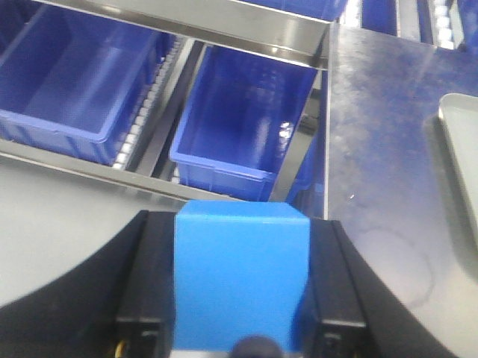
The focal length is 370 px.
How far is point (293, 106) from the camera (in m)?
1.205
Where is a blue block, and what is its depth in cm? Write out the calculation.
Location: (241, 253)
Edges: (239, 338), (242, 202)
Size in the image = √((242 - 239)² + (338 - 202)²) = 136 px
Physical size ≈ 3.7 cm
Depth = focal length × physical size / size in the image = 370 × 3.7 / 136 = 10.1 cm
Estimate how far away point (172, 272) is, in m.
0.096
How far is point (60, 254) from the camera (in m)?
1.045
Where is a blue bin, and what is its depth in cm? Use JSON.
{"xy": [244, 104], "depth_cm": 118.3}
